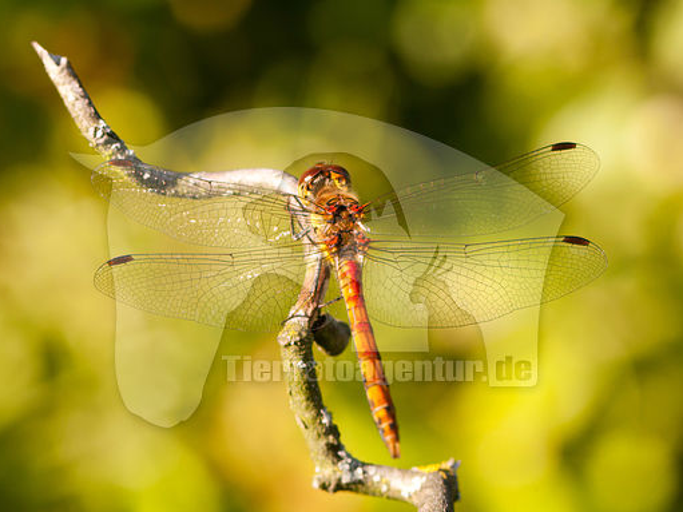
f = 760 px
- d(the dragonfly seen at column 353, row 246, the branch fork seen at column 300, row 358) (centimeters): 2.3
- depth to the dragonfly (centimeters): 9.4
- the branch fork depth estimate (centimeters): 7.6
- the spot at column 185, row 189–the spot at column 590, row 342 distance (centimeters): 6.2
- the spot at column 149, row 79-the spot at column 185, row 189 closer to camera: spot at column 185, row 189
- the spot at column 590, row 342 depth (centimeters): 11.0
- measured depth of the spot at column 599, row 409 (centimeters): 11.0
- spatial distance the spot at column 149, row 79 to the spot at column 599, row 409 (centimeters): 8.6
